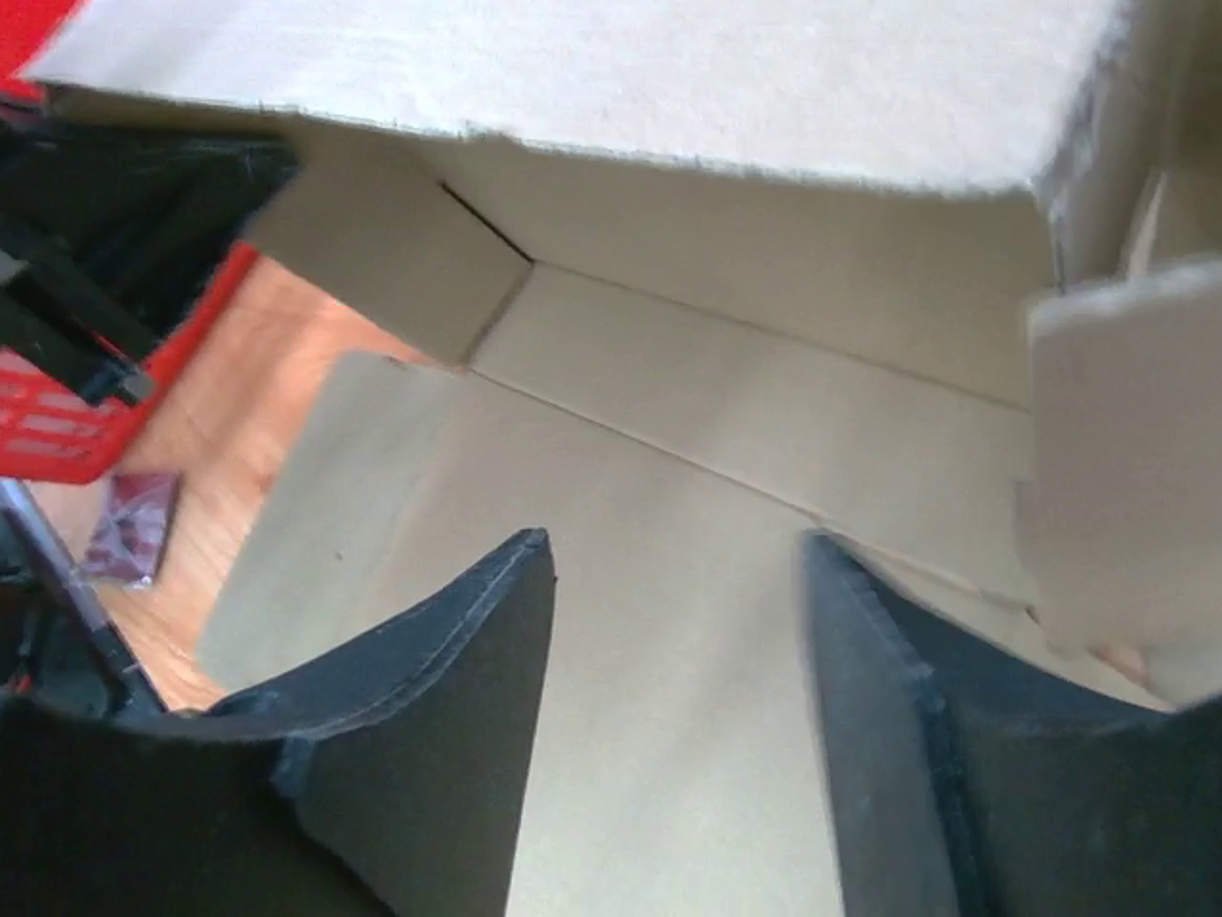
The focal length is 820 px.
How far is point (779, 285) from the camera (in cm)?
26.5
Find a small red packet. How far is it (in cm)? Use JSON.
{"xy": [138, 505], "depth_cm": 45.4}
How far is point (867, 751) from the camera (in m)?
0.098
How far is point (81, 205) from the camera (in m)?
0.220
